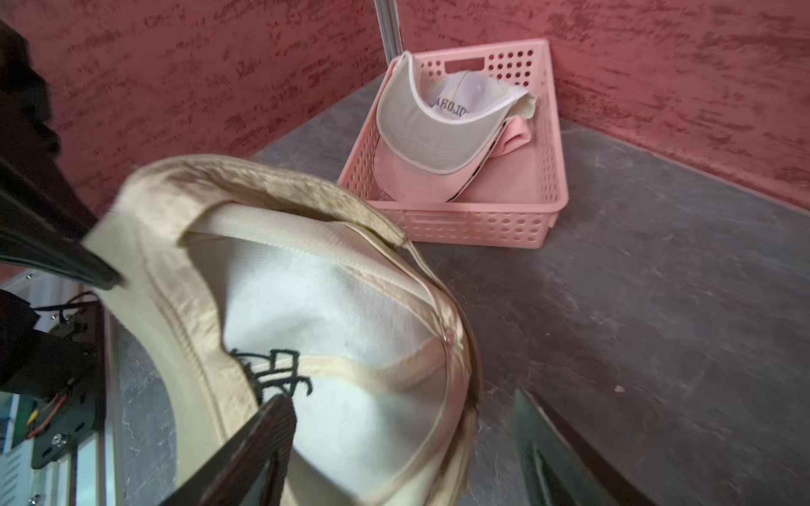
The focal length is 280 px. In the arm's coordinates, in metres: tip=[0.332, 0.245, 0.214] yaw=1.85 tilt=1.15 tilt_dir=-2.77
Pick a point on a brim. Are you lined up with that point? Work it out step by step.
Brim: at (440, 146)
Going straight down, the gripper lands at: (445, 460)
Error right in the image ≈ 0.028 m
Error up in the image ≈ 0.345 m
Image right, in the arm's axes = (cos(yaw), sin(yaw)) = (cos(1.85), sin(1.85)) = (-0.276, 0.961)
Image up, in the arm's axes = (-sin(yaw), cos(yaw)) = (-0.961, -0.276)
Move = error right * image right + error up * image up = 0.028 * (-0.276, 0.961) + 0.345 * (-0.961, -0.276) = (-0.339, -0.068) m
Goal = tip + move = (0.332, 0.245) + (-0.339, -0.068) = (-0.007, 0.177) m
Distance to move = sqrt((-0.339)^2 + (-0.068)^2) = 0.346 m
Lined up (within 0.02 m)? 0.346 >= 0.02, so no
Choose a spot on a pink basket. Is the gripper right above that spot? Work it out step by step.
Pink basket: at (504, 211)
Going straight down, the gripper lands at: (445, 460)
Error right in the image ≈ 0.081 m
Error up in the image ≈ 0.182 m
Image right, in the arm's axes = (cos(yaw), sin(yaw)) = (cos(1.85), sin(1.85)) = (-0.276, 0.961)
Image up, in the arm's axes = (-sin(yaw), cos(yaw)) = (-0.961, -0.276)
Move = error right * image right + error up * image up = 0.081 * (-0.276, 0.961) + 0.182 * (-0.961, -0.276) = (-0.197, 0.028) m
Goal = tip + move = (0.332, 0.245) + (-0.197, 0.028) = (0.135, 0.273) m
Distance to move = sqrt((-0.197)^2 + 0.028^2) = 0.199 m
Lined up (within 0.02 m)? 0.199 >= 0.02, so no
